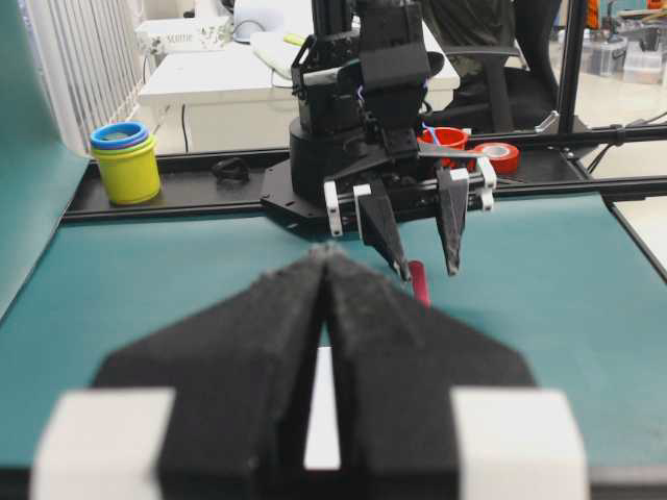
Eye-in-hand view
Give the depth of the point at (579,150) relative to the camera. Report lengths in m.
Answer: 0.955 m
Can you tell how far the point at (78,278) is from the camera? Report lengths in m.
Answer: 0.683 m
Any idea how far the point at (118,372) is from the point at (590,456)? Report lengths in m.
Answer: 0.466 m
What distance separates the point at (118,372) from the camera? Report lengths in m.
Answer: 0.061 m
